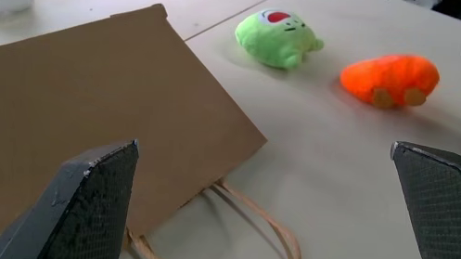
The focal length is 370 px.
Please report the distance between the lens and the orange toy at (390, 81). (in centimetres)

Its depth is about 36.8 centimetres.

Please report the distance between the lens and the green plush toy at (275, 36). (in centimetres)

Its depth is about 39.9 centimetres.

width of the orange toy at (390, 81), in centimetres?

roughly 5.4 centimetres

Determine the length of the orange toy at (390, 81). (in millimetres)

around 95 millimetres

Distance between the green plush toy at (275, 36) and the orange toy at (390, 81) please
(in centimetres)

I'd say 12.8 centimetres.

